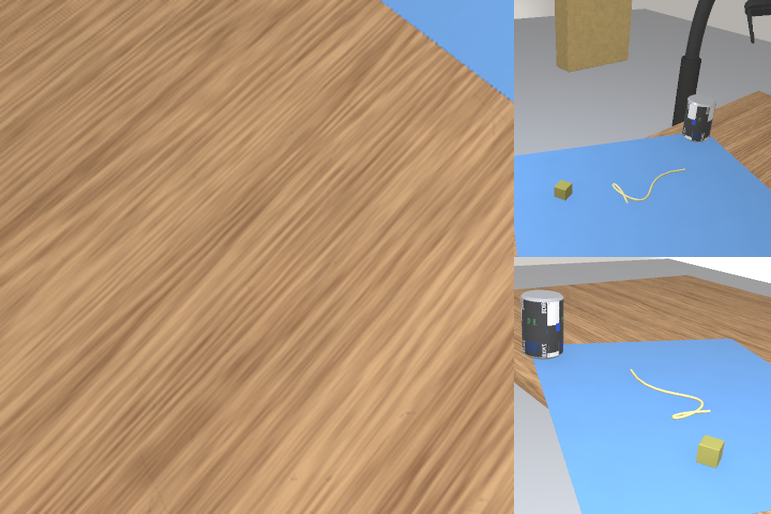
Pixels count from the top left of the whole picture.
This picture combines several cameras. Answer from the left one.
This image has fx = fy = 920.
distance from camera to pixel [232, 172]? 54.0 centimetres
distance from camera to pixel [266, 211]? 51.0 centimetres
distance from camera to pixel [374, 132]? 53.0 centimetres
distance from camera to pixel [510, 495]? 35.9 centimetres
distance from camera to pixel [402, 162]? 50.6 centimetres
